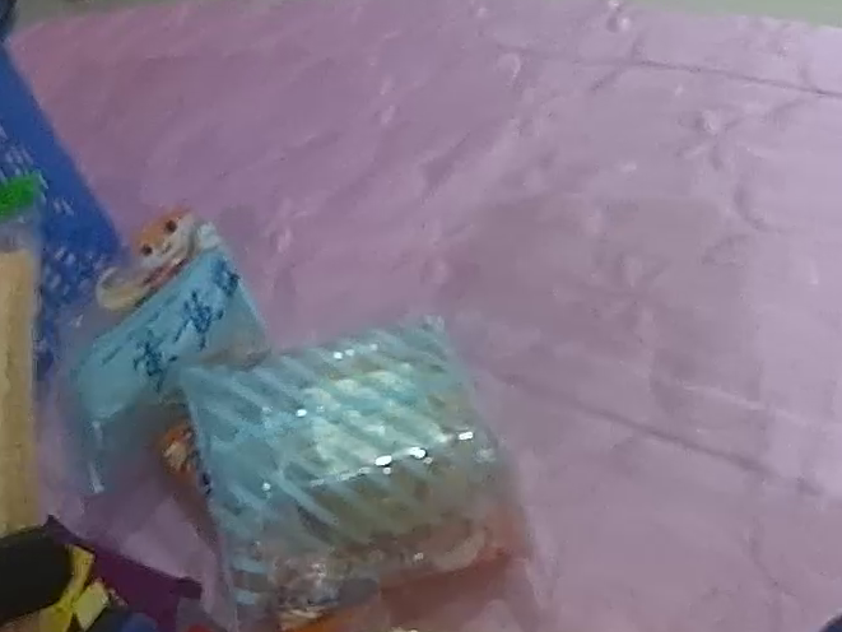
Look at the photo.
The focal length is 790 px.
Question: Turned a quarter turn counterclockwise, would the light blue striped pack at x=343, y=468 sit above the light blue bun pack at x=163, y=328 in the picture? Answer in JSON.
Answer: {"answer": "yes"}

Question: Pulling a string tight with the light blue bun pack at x=163, y=328 as the anchor and the light blue striped pack at x=343, y=468 as the far end, which way does it stretch in the image, right or left? Answer in JSON.
Answer: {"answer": "right"}

